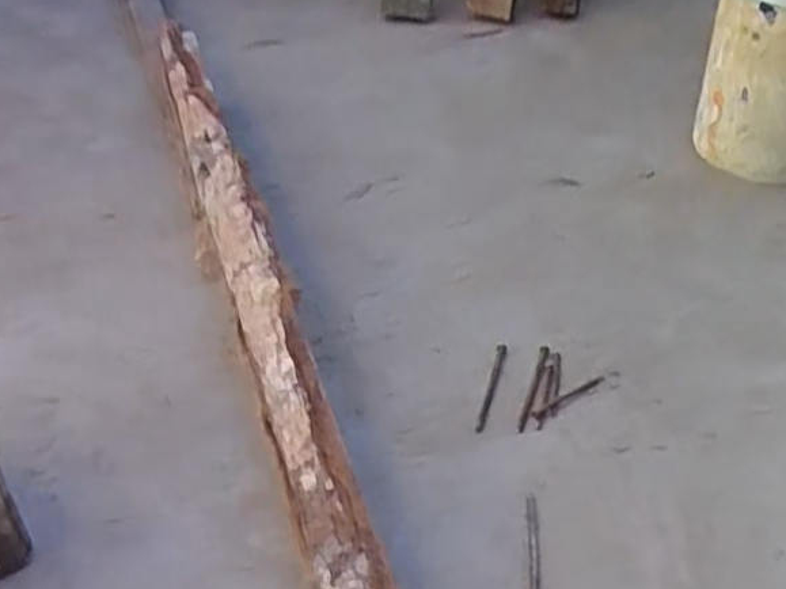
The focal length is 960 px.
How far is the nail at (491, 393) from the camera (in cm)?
76.6
